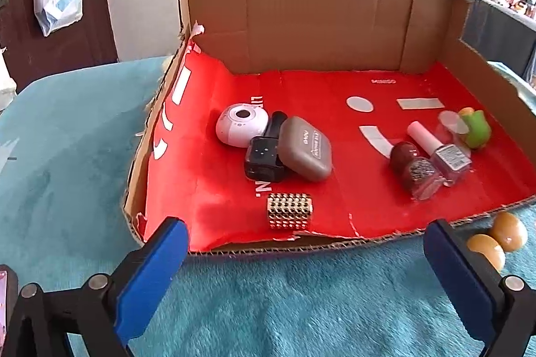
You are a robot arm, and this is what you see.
> If this photo were mirrored by mistake, on which side of the pink polish bottle at [444, 154] would the black gadget appear, right or left?
right
> Which direction should the glitter bottle at [418, 168] be nudged, left or right, to bring it sideways toward the silver beaded block at [290, 210] in the picture?
left
> After turning the image a quarter turn clockwise, would the silver beaded block at [290, 210] sit below or above the green toy?
above
> From the camera's angle, does the pink polish bottle at [444, 154] head right if it's pushed at the black gadget?
no
